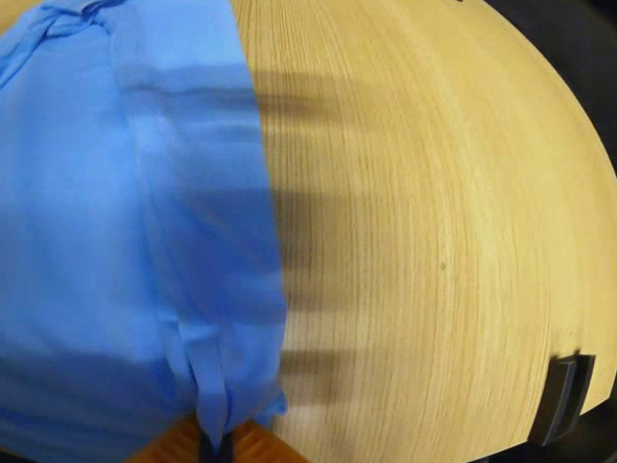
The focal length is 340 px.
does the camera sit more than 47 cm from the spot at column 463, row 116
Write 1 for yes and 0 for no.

0

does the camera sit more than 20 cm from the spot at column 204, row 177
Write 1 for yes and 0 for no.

0

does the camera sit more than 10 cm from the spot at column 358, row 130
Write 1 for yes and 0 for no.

1

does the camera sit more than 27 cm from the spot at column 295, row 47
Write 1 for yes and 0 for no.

0

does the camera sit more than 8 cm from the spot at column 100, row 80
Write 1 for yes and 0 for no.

1

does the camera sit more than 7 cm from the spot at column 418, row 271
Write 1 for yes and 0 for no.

1

